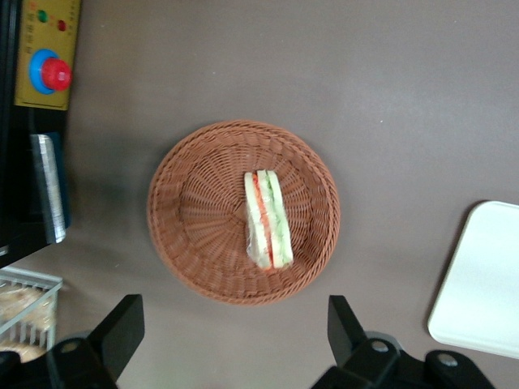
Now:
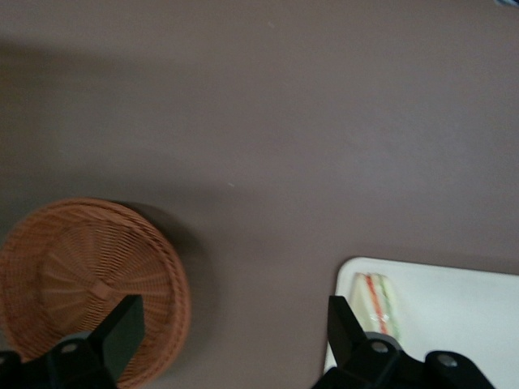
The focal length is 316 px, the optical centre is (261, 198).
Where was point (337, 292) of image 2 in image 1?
[466, 232]
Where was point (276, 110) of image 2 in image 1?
[442, 47]
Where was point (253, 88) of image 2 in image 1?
[423, 22]
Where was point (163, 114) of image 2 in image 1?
[325, 42]
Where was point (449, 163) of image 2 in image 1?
out of view
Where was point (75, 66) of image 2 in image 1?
out of view
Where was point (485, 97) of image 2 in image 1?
out of view
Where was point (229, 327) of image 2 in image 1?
[356, 257]
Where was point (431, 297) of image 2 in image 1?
out of view
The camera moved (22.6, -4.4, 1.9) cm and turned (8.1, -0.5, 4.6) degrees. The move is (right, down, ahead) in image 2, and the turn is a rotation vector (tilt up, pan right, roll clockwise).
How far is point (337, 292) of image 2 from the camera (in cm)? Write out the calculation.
Same point in image 1: (466, 232)
Lens distortion: small
Corrected for the turn = (466, 232) rotated by (-8.1, 0.5, -4.6) degrees = (478, 261)
Shift in x = 478 - 337 = 141 px
Pixels from centre = 478 - 261 = 217 px
Depth = (focal length * move right - pixels from centre * move ahead) / shift = (316 * 22.6 - 217 * 1.9) / 141 = (7141.6 - 412.3) / 141 = 6729.3 / 141 = 47.7 cm
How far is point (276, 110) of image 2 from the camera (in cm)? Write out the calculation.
Same point in image 1: (442, 47)
Lens distortion: small
Corrected for the turn = (442, 47) rotated by (-8.1, 0.5, -4.6) degrees = (425, 85)
Shift in x = 425 - 276 = 149 px
Pixels from centre = 425 - 261 = 164 px
Depth = (focal length * move right - pixels from centre * move ahead) / shift = (316 * 22.6 - 164 * 1.9) / 149 = (7141.6 - 311.6) / 149 = 6830 / 149 = 45.8 cm
